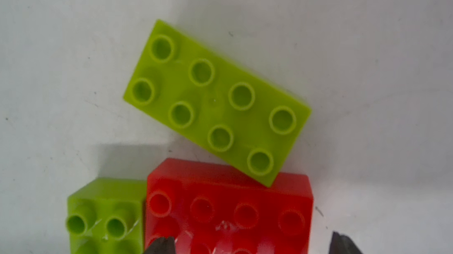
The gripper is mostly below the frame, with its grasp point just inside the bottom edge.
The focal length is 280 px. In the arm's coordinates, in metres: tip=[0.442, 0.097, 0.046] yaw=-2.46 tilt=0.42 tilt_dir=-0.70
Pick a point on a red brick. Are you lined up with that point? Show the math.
Red brick: at (228, 219)
Where the gripper would land: (254, 234)
Offset right in the image ≈ -0.010 m
Offset up in the image ≈ 0.005 m
Image right, in the arm's axes = (cos(yaw), sin(yaw)) = (cos(-2.46), sin(-2.46)) = (-0.777, -0.630)
Image up, in the arm's axes = (-sin(yaw), cos(yaw)) = (0.630, -0.777)
Move = offset right · image right + offset up · image up = -0.010 · (-0.777, -0.630) + 0.005 · (0.630, -0.777) = (0.011, 0.002) m
New position = tip + move = (0.442, 0.097) + (0.011, 0.002) = (0.453, 0.099) m
Length of the move = √(0.011² + 0.002²) = 0.011 m
Lined up (within 0.02 m)? 0.011 < 0.02, so yes
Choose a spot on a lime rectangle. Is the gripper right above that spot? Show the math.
Lime rectangle: at (216, 101)
Where the gripper would land: (254, 234)
Offset right in the image ≈ -0.015 m
Offset up in the image ≈ 0.047 m
Image right, in the arm's axes = (cos(yaw), sin(yaw)) = (cos(-2.46), sin(-2.46)) = (-0.777, -0.630)
Image up, in the arm's axes = (-sin(yaw), cos(yaw)) = (0.630, -0.777)
Move = offset right · image right + offset up · image up = -0.015 · (-0.777, -0.630) + 0.047 · (0.630, -0.777) = (0.041, -0.027) m
New position = tip + move = (0.442, 0.097) + (0.041, -0.027) = (0.483, 0.070) m
Length of the move = √(0.041² + (-0.027)²) = 0.049 m
Lined up (within 0.02 m)? 0.049 ≥ 0.02, so no
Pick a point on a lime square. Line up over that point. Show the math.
Lime square: at (104, 229)
Where the gripper would land: (254, 234)
Offset right in the image ≈ -0.058 m
Offset up in the image ≈ 0.000 m
Image right, in the arm's axes = (cos(yaw), sin(yaw)) = (cos(-2.46), sin(-2.46)) = (-0.777, -0.630)
Image up, in the arm's axes = (-sin(yaw), cos(yaw)) = (0.630, -0.777)
Move = offset right · image right + offset up · image up = -0.058 · (-0.777, -0.630) + 0.000 · (0.630, -0.777) = (0.045, 0.037) m
New position = tip + move = (0.442, 0.097) + (0.045, 0.037) = (0.487, 0.134) m
Length of the move = √(0.045² + 0.037²) = 0.058 m
Lined up already (within 0.02 m)? 0.058 ≥ 0.02, so no
